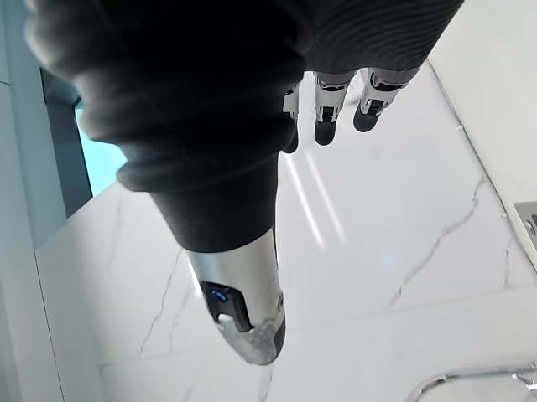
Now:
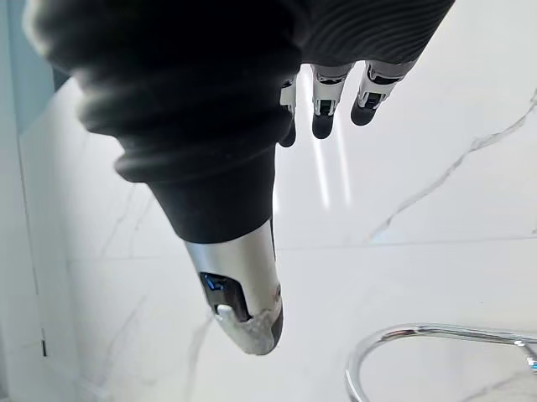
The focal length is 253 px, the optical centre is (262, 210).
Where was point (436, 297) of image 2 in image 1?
[453, 348]
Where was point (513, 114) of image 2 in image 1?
[465, 207]
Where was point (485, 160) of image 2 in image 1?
[455, 240]
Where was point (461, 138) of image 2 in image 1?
[434, 226]
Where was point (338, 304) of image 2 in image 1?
[378, 367]
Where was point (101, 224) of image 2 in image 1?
[136, 324]
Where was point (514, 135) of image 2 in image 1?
[470, 221]
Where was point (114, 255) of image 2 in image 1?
[154, 352]
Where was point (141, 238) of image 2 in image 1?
[181, 332]
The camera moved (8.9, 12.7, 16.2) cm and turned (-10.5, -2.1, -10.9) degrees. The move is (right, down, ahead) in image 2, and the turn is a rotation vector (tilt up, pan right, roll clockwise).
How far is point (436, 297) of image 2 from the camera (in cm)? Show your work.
In image 1: (453, 348)
Lens distortion: small
Without the rotation = (453, 348) rotated by (10.5, 2.1, 10.9) degrees = (426, 327)
Shift in y = 327 - 297 = 30 px
Pixels from centre = 327 - 210 = 117 px
Depth = (focal length × move down - pixels from centre × move ahead) / shift = (253 × 12.7 - 117 × 16.2) / 30 = (3213.1 - 1895.4) / 30 = 1317.7 / 30 = 43.9 cm
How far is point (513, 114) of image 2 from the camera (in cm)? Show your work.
In image 1: (465, 207)
Lens distortion: small
Without the rotation = (465, 207) rotated by (10.5, 2.1, 10.9) degrees = (483, 201)
Shift in y = 201 - 114 = 87 px
Pixels from centre = 201 - 210 = -9 px
Depth = (focal length × move down - pixels from centre × move ahead) / shift = (253 × 12.7 - (-9) × 16.2) / 87 = (3213.1 - (-145.8)) / 87 = 3358.9 / 87 = 38.6 cm
